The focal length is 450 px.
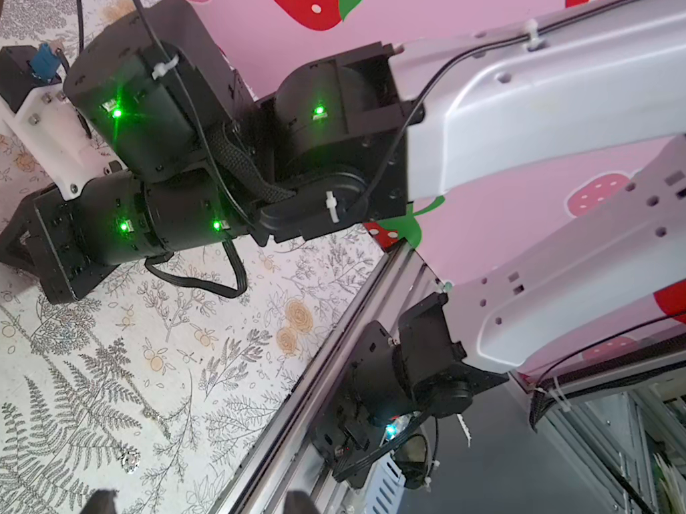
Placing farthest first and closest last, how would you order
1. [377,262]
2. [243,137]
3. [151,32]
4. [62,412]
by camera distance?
[377,262] > [62,412] > [243,137] > [151,32]

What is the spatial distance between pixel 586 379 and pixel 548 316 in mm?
407

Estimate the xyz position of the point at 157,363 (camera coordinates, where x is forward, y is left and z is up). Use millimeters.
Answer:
(346, 152, -84)

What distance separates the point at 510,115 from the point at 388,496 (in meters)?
0.371

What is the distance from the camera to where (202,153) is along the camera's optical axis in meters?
0.200

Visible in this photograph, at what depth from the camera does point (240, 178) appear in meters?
0.206

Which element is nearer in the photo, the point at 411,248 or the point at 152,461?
the point at 152,461

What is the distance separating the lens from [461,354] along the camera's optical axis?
406 millimetres

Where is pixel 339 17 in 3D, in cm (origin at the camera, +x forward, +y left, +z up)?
(66.2, 1.1, 32.1)

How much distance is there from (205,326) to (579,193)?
507 millimetres

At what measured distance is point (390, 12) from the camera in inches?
25.30

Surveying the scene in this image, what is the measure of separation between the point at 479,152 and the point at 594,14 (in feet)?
0.210

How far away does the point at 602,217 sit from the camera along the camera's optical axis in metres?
0.352

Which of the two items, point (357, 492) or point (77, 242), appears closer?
point (77, 242)

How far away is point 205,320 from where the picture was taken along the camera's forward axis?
0.402 meters

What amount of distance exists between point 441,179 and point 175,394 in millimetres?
259

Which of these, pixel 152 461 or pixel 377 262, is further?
pixel 377 262

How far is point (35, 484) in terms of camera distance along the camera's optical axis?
246 mm

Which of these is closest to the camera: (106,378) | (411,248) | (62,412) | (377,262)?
(62,412)

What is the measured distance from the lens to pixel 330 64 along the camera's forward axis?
22.4 centimetres

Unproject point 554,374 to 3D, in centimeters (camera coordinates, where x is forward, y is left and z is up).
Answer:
(74.6, -27.9, -15.4)

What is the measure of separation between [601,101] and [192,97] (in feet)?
0.545

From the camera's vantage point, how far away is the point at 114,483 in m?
0.283
